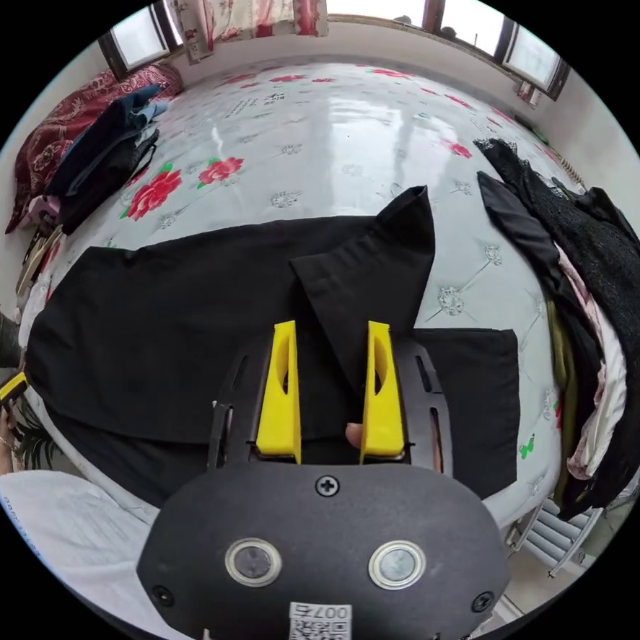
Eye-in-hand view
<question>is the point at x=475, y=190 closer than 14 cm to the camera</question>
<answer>No</answer>
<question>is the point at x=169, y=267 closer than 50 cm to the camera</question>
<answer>Yes</answer>
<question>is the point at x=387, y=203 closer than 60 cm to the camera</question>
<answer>Yes</answer>
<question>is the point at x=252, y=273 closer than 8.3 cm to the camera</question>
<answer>No</answer>
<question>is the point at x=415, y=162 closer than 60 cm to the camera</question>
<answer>Yes</answer>
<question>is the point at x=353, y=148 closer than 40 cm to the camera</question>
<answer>Yes</answer>
